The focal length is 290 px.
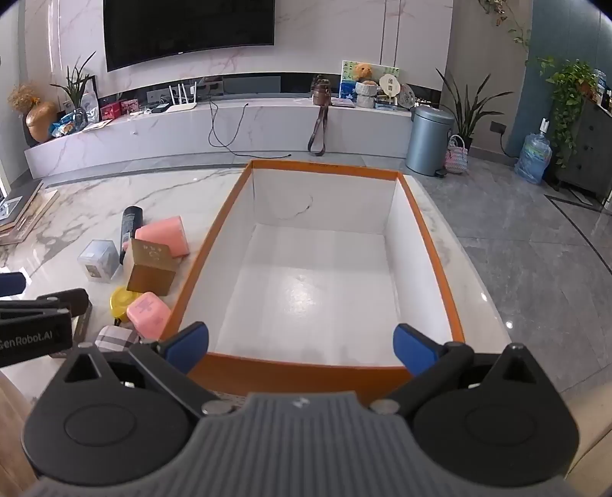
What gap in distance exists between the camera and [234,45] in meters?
1.357

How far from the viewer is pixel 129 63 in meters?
1.326

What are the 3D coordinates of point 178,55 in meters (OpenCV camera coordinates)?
(-0.817, -1.335, 1.413)

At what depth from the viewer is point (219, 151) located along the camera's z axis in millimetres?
1676

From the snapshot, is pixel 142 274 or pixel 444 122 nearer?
pixel 142 274

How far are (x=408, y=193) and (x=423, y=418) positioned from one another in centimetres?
31.6

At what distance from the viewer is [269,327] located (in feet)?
1.029

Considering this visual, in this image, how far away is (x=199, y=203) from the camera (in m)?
0.502

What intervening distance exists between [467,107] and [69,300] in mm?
2181

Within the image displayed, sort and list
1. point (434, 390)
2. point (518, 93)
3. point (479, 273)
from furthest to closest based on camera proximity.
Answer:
point (518, 93) > point (479, 273) > point (434, 390)

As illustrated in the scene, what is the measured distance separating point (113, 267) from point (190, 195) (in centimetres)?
22.4

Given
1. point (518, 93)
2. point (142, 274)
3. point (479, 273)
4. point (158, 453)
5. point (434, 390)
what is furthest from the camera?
point (518, 93)

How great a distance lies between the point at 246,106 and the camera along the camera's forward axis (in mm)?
1502

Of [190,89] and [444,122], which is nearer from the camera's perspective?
[444,122]

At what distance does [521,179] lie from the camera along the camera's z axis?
173.9cm

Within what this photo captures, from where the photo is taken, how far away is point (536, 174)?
1705 millimetres

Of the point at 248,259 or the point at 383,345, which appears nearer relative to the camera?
the point at 383,345

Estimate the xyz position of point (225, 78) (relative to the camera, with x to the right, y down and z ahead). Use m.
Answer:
(-0.512, -1.191, 1.598)

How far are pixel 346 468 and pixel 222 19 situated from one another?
6.367ft

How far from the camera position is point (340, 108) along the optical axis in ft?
5.021

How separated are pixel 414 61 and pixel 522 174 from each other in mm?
1285

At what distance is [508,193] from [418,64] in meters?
1.056

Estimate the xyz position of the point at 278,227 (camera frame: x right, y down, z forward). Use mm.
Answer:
(-37, -47, 444)
